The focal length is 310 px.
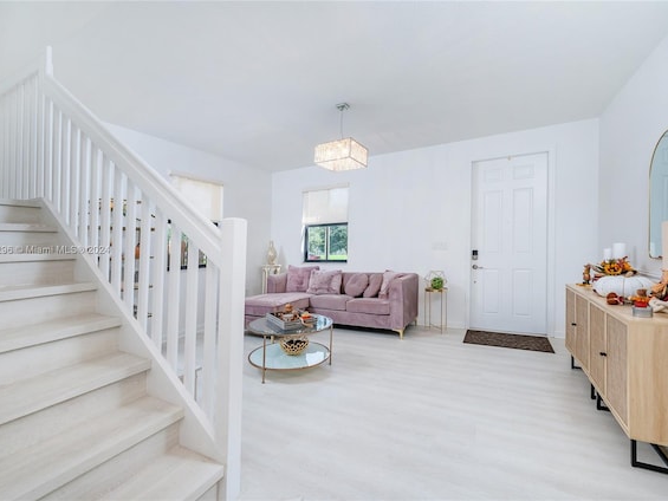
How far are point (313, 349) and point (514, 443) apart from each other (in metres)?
1.90

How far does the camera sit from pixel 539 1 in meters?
1.97

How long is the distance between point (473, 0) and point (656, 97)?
1727 mm

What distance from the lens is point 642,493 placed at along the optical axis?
1.41m

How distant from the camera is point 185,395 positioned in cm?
134

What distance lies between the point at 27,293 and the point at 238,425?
109 centimetres

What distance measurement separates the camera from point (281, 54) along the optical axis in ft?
8.21

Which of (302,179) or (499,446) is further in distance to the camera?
(302,179)

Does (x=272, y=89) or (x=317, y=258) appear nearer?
(x=272, y=89)

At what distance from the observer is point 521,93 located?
3.11 metres

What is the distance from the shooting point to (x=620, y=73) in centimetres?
276

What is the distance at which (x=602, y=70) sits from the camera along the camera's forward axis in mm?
2708

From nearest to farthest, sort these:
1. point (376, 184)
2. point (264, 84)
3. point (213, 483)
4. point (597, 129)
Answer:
point (213, 483), point (264, 84), point (597, 129), point (376, 184)

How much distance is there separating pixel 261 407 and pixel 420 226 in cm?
349

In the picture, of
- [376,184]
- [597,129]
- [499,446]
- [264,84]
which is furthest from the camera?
[376,184]

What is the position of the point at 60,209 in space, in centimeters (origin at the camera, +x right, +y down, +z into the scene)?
(-163, -24, 190)

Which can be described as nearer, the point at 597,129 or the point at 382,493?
the point at 382,493

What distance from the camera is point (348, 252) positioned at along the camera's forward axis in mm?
5392

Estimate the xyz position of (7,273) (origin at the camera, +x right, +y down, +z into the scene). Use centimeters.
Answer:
(-157, 11, 153)

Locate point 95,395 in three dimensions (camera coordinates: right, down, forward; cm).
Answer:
(-94, 57, 124)

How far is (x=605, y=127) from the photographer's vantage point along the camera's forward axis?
346 centimetres

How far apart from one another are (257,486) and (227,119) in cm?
360

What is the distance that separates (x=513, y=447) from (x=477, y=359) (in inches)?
59.4
